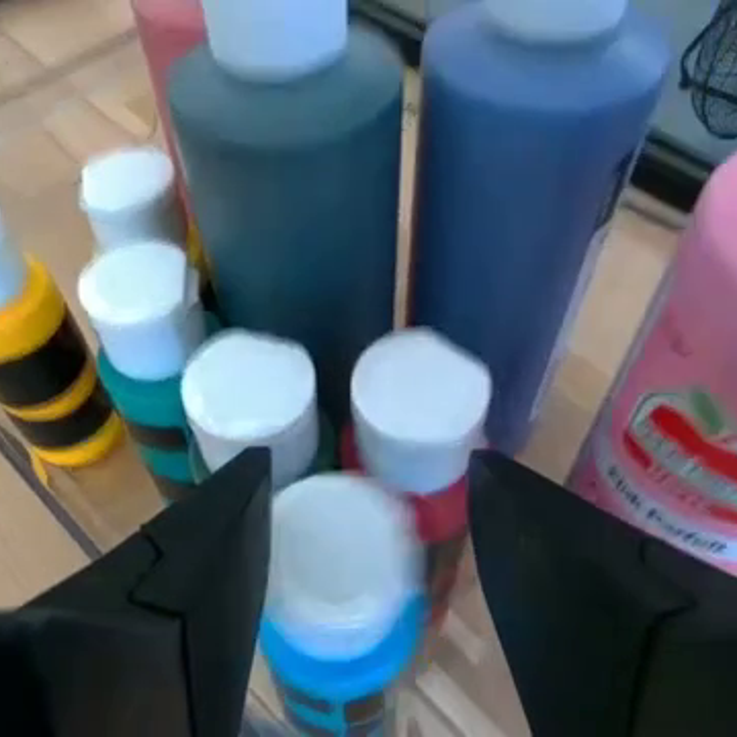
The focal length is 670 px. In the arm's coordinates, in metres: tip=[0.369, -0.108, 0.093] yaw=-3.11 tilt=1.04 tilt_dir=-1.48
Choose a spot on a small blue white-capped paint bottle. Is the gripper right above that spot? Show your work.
Small blue white-capped paint bottle: pixel (332, 584)
Spot straight below the gripper: (379, 518)
Offset right in the image ≈ -0.008 m
Offset up in the image ≈ -0.012 m
Image right, in the arm's axes = (cos(yaw), sin(yaw)) = (cos(-3.11), sin(-3.11)) = (-1.000, -0.032)
Image up, in the arm's axes = (-sin(yaw), cos(yaw)) = (0.032, -1.000)
Move = offset right × image right + offset up × image up = -0.008 × (-1.000, -0.032) + (-0.012) × (0.032, -1.000) = (0.008, 0.012) m
Target = tip + move = (0.369, -0.108) + (0.008, 0.012) = (0.377, -0.096) m
Distance to move = √(0.008² + 0.012²) = 0.014 m
Lined up (within 0.02 m)? 0.014 < 0.02, so yes
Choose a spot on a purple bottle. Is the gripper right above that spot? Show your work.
Purple bottle: pixel (531, 146)
Spot straight below the gripper: (379, 518)
Offset right in the image ≈ 0.034 m
Offset up in the image ≈ 0.062 m
Image right, in the arm's axes = (cos(yaw), sin(yaw)) = (cos(-3.11), sin(-3.11)) = (-1.000, -0.032)
Image up, in the arm's axes = (-sin(yaw), cos(yaw)) = (0.032, -1.000)
Move = offset right × image right + offset up × image up = 0.034 × (-1.000, -0.032) + 0.062 × (0.032, -1.000) = (-0.032, -0.063) m
Target = tip + move = (0.369, -0.108) + (-0.032, -0.063) = (0.337, -0.171) m
Distance to move = √((-0.032)² + (-0.063)²) = 0.071 m
Lined up (within 0.02 m)? 0.071 ≥ 0.02, so no
